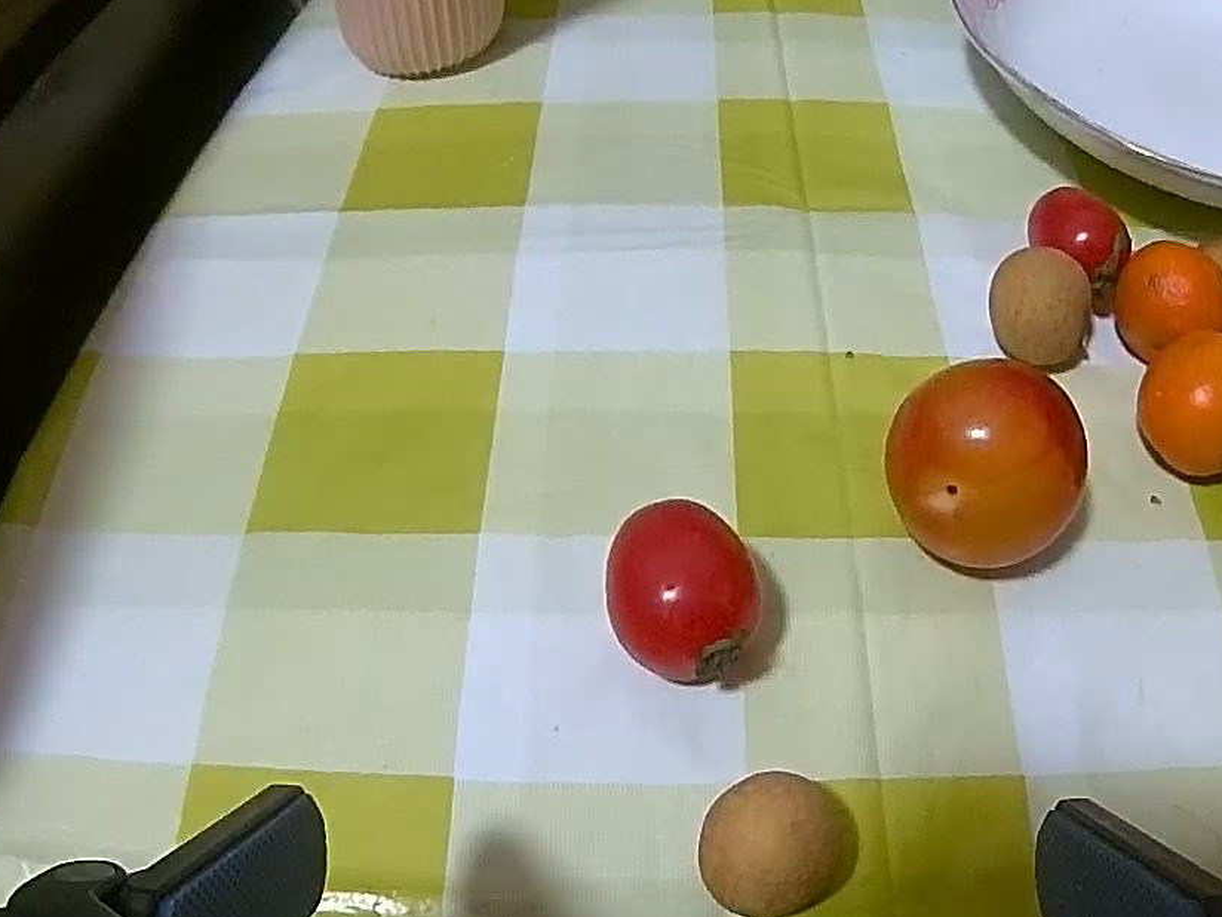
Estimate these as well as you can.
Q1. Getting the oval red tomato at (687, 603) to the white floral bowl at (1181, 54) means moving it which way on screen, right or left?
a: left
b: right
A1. b

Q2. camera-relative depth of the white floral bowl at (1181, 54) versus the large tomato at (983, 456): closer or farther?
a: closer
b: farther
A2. b

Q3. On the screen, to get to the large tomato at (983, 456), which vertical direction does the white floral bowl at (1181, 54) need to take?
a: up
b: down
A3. b

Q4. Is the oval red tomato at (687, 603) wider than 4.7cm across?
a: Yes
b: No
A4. b

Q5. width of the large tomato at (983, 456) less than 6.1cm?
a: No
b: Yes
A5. b

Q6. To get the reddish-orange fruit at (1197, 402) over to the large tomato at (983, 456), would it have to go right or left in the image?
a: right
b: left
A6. b

